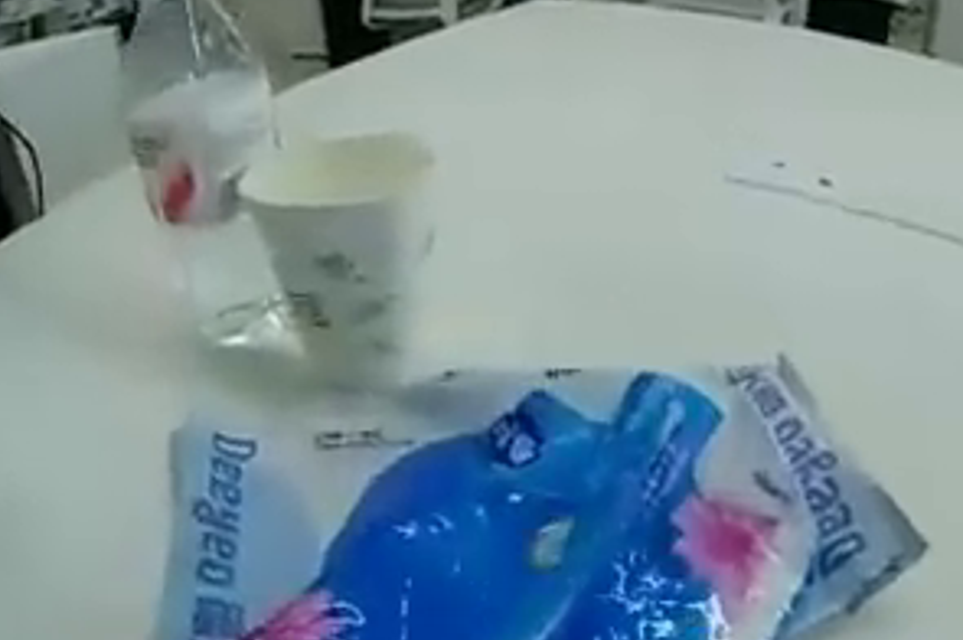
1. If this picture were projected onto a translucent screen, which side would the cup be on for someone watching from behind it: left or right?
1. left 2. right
2
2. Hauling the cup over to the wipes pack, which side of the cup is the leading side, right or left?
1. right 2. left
1
